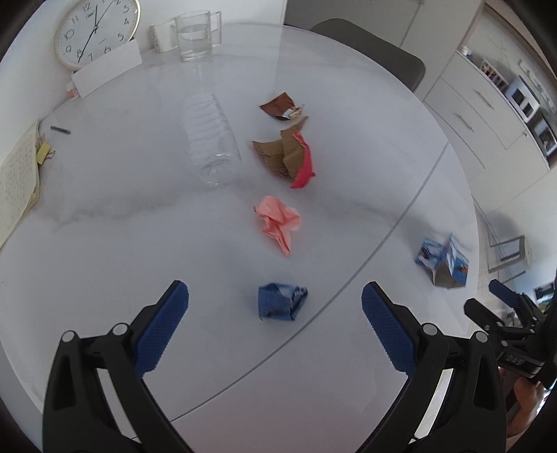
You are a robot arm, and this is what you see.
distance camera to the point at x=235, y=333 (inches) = 8
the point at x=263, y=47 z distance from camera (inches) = 16
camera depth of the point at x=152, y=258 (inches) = 8
